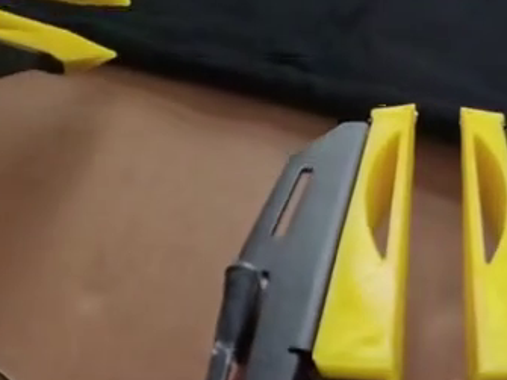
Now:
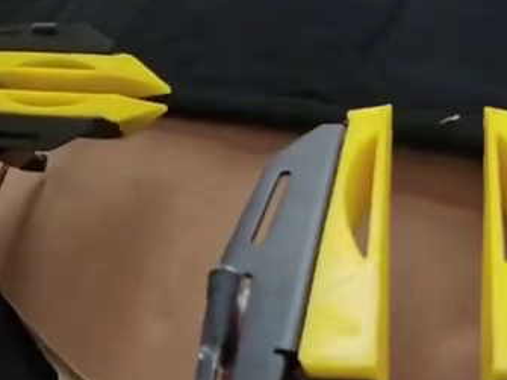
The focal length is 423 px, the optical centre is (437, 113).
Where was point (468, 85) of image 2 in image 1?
[449, 78]
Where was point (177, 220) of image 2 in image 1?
[116, 177]
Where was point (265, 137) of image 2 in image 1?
[227, 100]
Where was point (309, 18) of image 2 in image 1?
out of view
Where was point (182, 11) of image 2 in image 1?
out of view
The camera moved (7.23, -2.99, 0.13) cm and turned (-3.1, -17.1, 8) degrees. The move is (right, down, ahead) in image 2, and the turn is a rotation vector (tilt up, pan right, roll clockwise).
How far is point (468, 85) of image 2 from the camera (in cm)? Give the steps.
Same point in image 1: (449, 78)
Lens distortion: small
Corrected for the turn = (449, 78) rotated by (3.1, 17.1, -8) degrees = (573, 42)
Disparity in x = 573 - 468 = 105 px
Pixels from centre = 573 - 437 = 136 px
Depth = (focal length * move right - pixels from centre * move ahead) / disparity = (423 * 7.23 - 136 * 0.13) / 105 = (3058.29 - 17.68) / 105 = 3040.61 / 105 = 29.0 cm
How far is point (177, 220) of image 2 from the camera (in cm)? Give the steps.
Same point in image 1: (116, 177)
Lens distortion: too large to triangulate
Depth ~ 28.6 cm
